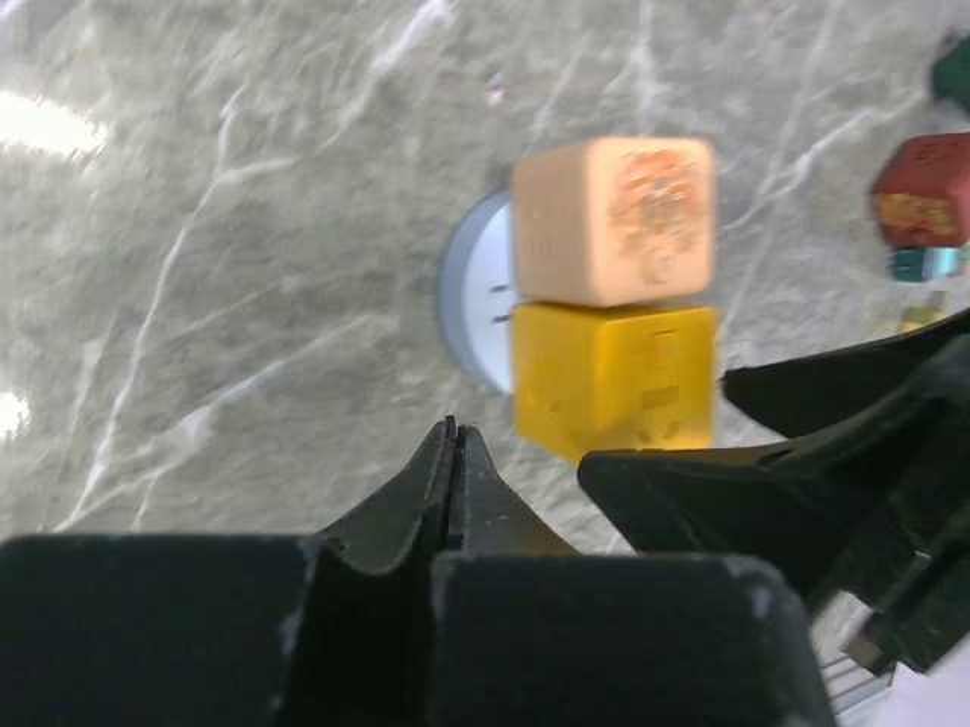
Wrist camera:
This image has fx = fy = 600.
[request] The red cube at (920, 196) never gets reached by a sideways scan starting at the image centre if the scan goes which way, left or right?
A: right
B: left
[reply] B
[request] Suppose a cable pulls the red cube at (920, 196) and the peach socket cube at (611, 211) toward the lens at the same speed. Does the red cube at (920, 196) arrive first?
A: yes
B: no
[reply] B
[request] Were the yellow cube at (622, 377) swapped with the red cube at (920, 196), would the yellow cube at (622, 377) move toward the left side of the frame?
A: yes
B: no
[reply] B
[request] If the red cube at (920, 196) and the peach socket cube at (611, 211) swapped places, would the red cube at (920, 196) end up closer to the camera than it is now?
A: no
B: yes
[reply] B
